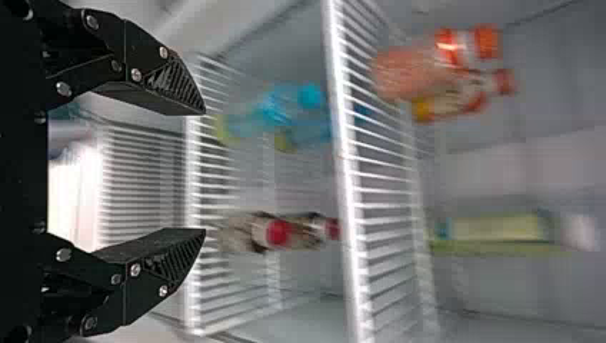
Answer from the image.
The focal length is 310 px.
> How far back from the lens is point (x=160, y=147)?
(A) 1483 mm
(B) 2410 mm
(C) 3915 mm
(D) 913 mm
D
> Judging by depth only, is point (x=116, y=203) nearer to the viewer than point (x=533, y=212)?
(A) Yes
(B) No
B
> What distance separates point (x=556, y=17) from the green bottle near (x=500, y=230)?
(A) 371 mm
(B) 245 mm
A
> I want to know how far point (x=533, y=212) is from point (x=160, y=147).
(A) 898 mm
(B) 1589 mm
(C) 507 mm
A
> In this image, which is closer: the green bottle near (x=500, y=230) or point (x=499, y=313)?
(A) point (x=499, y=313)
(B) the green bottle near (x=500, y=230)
B
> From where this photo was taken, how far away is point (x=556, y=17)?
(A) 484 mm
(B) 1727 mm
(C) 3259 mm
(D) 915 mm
A
